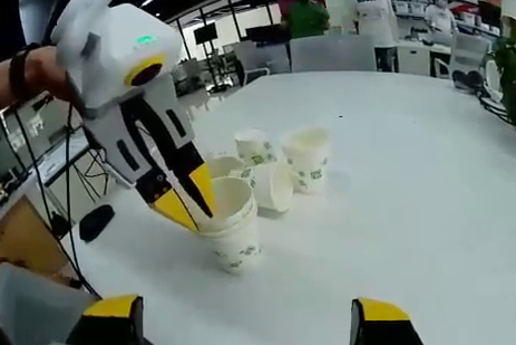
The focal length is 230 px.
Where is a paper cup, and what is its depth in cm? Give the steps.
Position in the image: (255, 149)
Edge pixels: (238, 149), (269, 144)
Apparent size = √((269 − 238)² + (149 − 144)²) = 31 px
Real size ≈ 5.3 cm
Depth = focal length × real size ÷ apparent size = 230 × 5.3 ÷ 31 = 39.3 cm
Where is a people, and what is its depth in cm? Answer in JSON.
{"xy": [371, 6], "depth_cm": 144.2}
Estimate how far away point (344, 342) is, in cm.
17.7
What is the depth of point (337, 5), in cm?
213.0
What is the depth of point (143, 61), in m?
0.111
